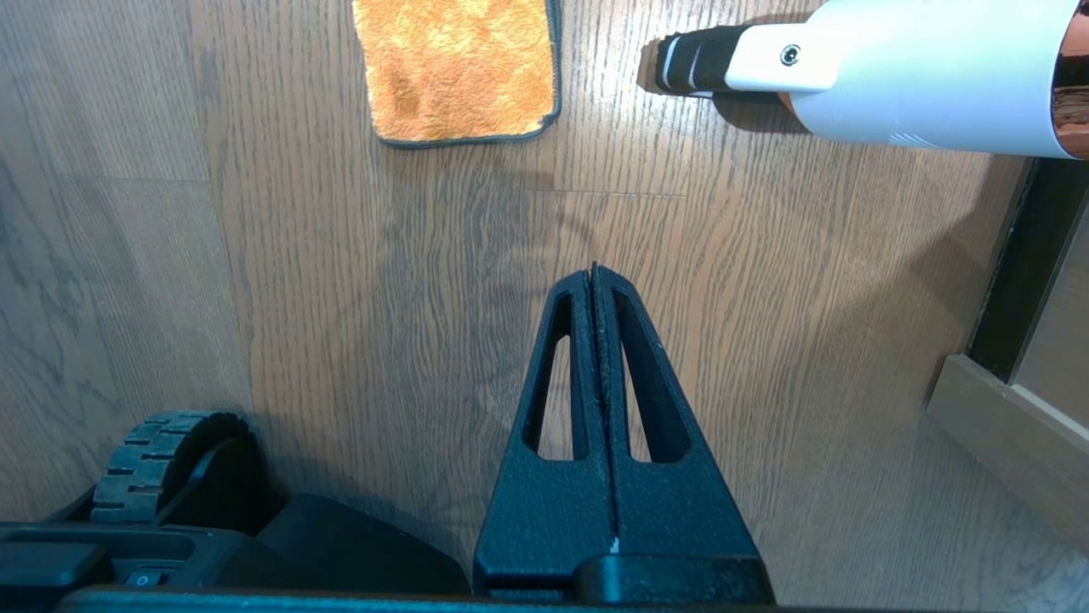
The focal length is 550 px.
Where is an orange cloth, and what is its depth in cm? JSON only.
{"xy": [459, 58], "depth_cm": 39.0}
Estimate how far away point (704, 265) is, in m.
0.444
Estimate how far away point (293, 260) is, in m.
0.456
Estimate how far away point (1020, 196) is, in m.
0.415
